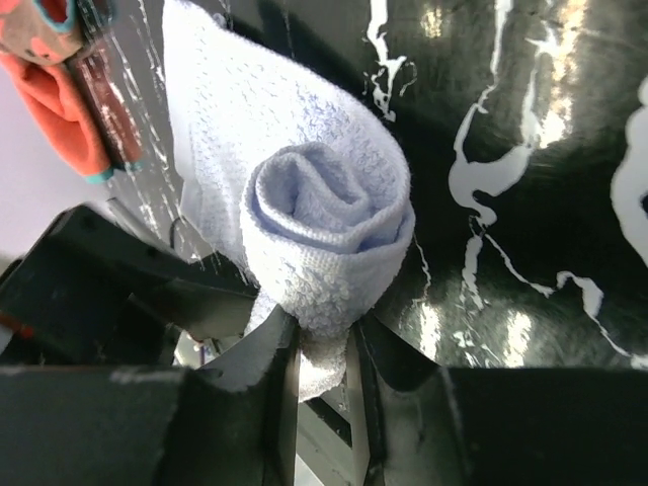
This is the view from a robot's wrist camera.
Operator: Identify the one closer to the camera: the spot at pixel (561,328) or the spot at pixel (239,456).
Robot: Should be the spot at pixel (239,456).
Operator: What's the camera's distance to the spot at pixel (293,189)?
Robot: About 4.5 inches.
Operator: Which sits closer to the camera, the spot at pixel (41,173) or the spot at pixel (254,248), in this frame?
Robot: It's the spot at pixel (254,248).
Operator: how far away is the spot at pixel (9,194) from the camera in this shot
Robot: Approximately 23.5 inches.
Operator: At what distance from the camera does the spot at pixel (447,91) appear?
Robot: 4.0 inches, roughly.
